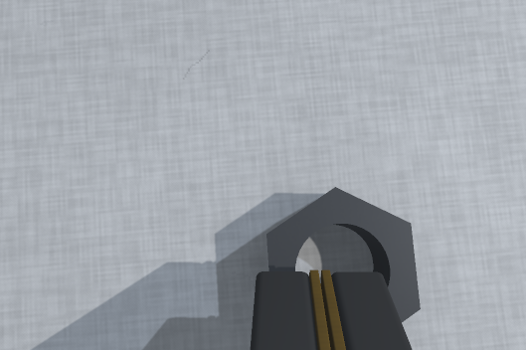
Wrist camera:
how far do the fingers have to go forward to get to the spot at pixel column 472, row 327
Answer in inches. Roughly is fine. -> Approximately 1 in
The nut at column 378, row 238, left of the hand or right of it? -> Right
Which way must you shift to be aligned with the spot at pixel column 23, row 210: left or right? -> Left
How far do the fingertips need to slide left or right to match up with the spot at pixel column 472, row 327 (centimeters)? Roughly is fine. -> Right by 5 cm
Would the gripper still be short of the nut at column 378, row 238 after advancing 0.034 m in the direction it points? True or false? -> False
